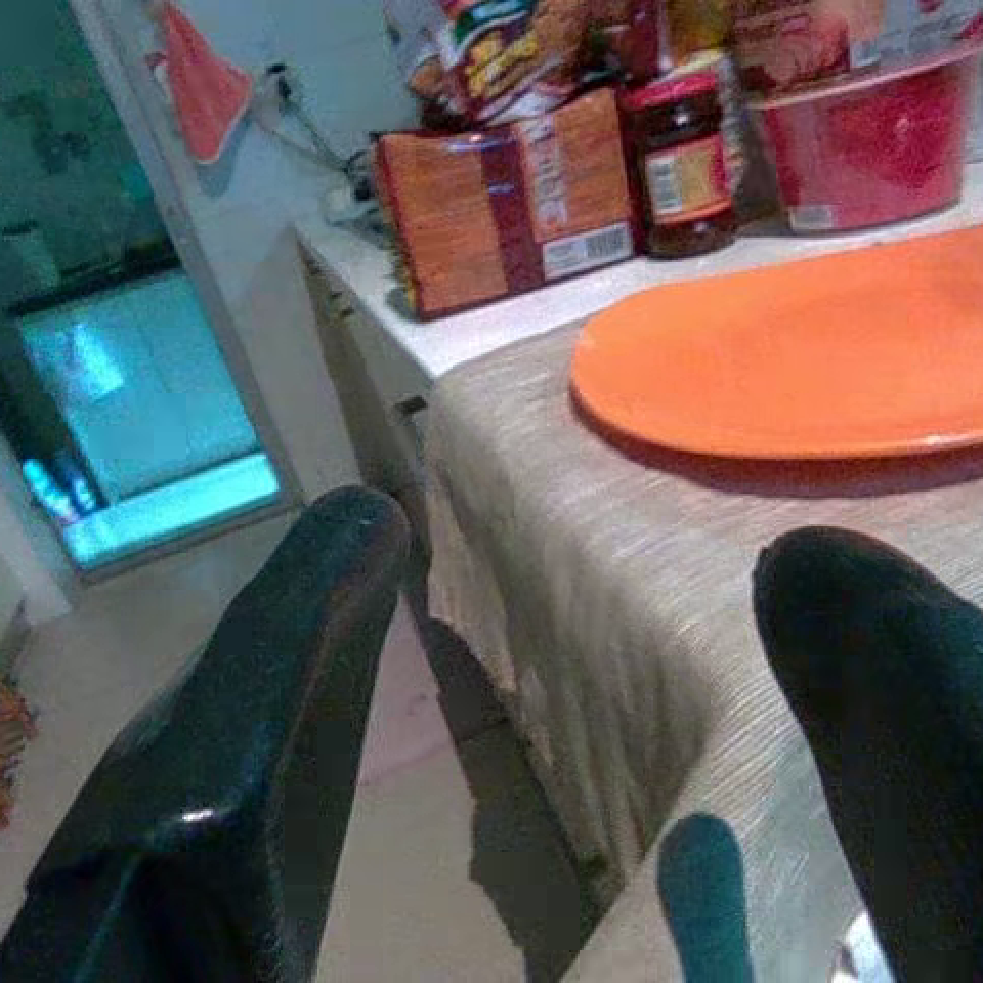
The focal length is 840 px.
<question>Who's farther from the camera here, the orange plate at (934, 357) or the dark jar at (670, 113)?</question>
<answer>It would be the dark jar.</answer>
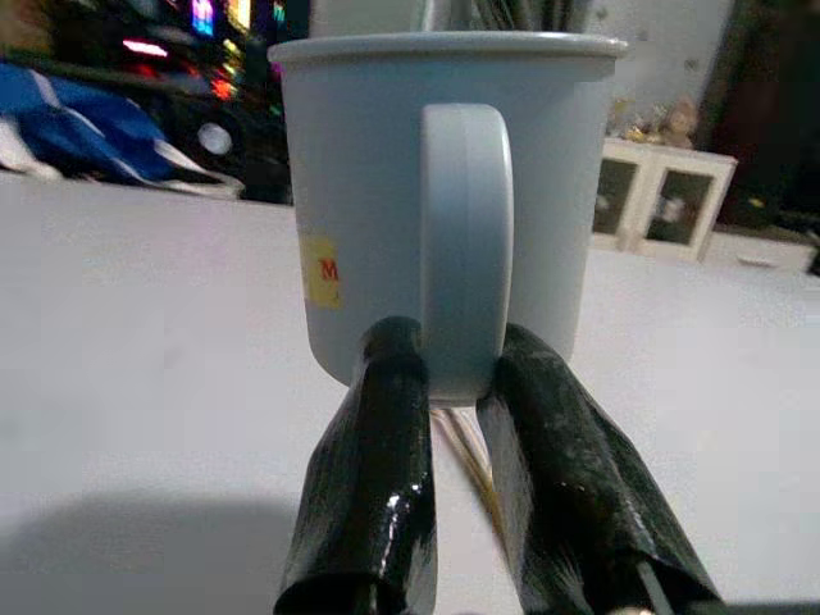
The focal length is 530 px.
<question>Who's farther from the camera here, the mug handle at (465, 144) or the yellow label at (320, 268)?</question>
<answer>It would be the yellow label.</answer>
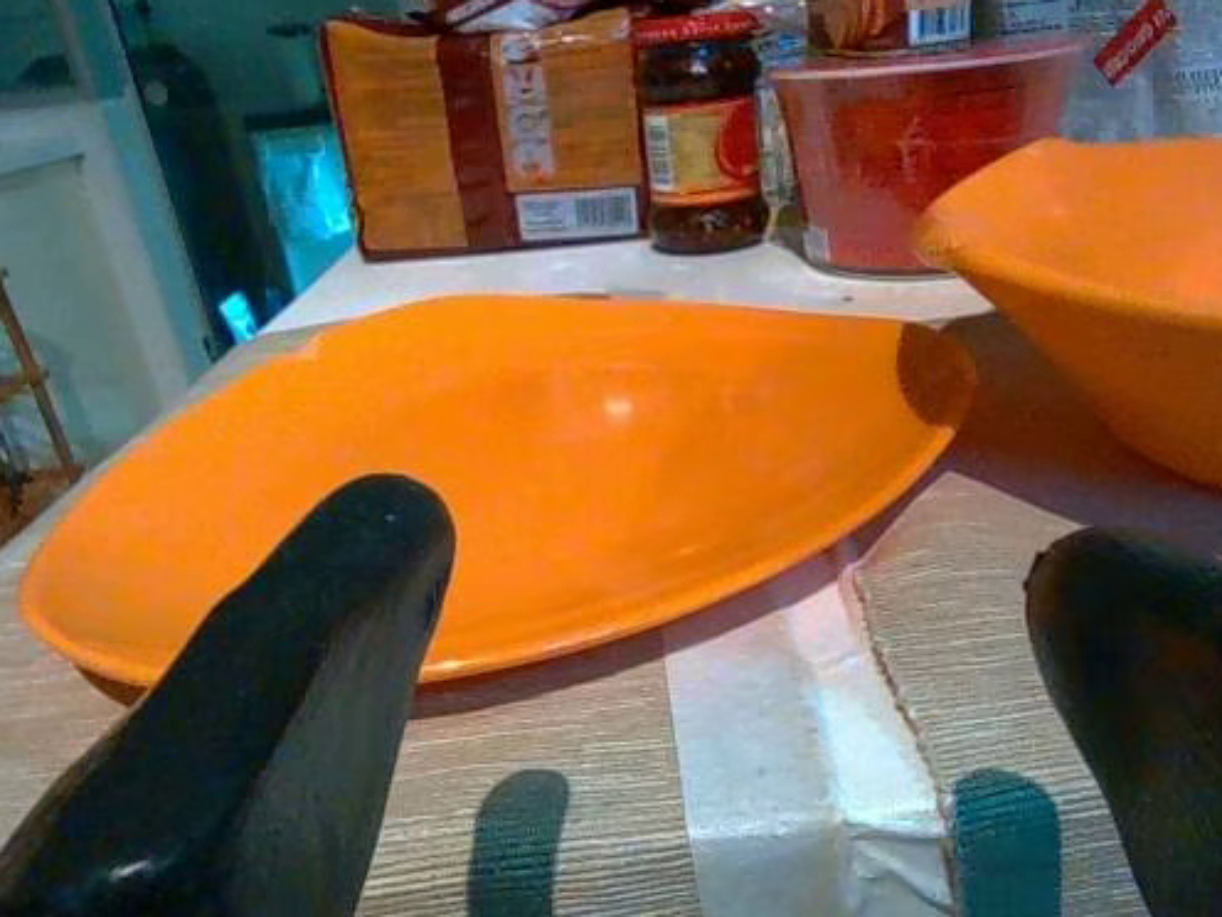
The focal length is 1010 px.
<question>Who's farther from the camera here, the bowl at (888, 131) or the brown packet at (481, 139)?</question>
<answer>It would be the brown packet.</answer>
